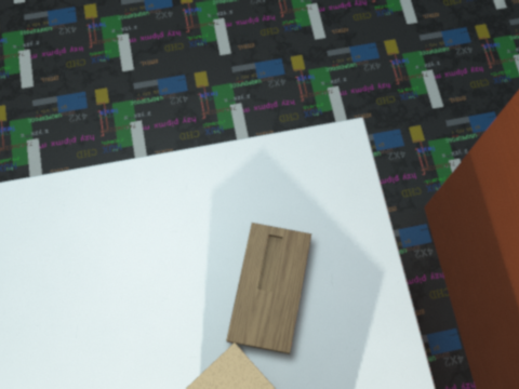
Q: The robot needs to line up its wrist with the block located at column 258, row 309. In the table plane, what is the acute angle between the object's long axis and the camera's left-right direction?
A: 78°
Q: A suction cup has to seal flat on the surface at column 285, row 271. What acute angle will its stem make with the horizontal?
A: 90°
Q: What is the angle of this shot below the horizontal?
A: 72°
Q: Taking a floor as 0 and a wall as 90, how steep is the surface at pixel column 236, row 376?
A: 0°
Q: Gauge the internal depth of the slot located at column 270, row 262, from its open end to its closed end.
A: 10 mm
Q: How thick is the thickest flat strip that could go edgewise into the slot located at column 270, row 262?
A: 22 mm
